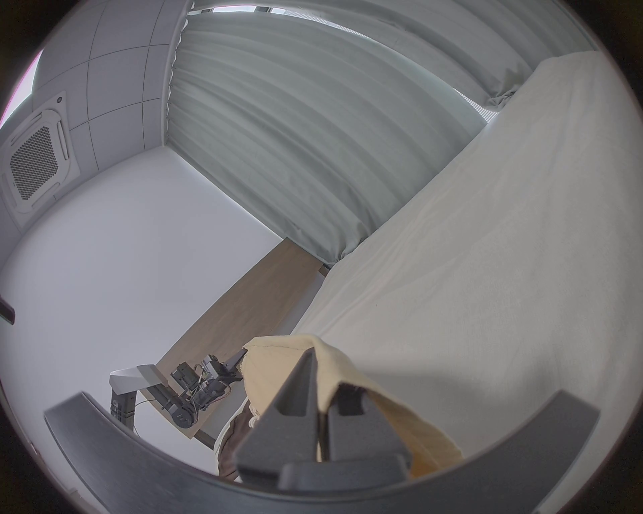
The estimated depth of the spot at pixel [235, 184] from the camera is 136 cm.
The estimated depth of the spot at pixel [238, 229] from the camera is 139 cm.
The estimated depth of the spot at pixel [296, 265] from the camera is 136 cm.
